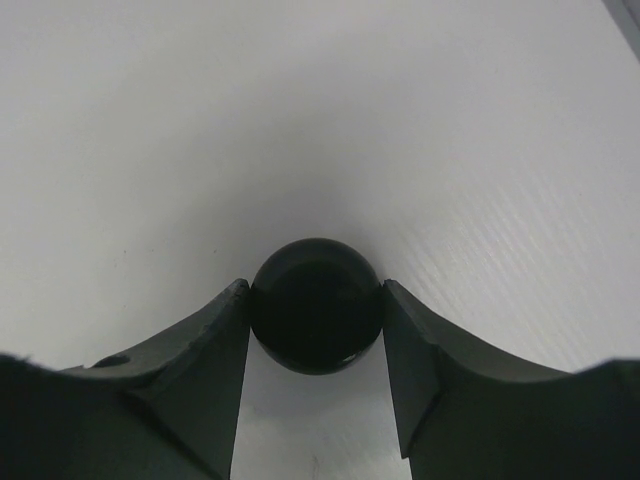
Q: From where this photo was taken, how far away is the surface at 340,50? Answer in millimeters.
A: 156 mm.
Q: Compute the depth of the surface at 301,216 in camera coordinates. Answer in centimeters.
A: About 15.6 cm.
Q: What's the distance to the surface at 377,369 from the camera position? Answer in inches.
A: 6.1 in or so.
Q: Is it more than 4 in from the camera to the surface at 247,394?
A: yes
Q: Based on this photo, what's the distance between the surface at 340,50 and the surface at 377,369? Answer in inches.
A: 5.1 in or so.
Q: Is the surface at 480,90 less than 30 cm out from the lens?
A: yes
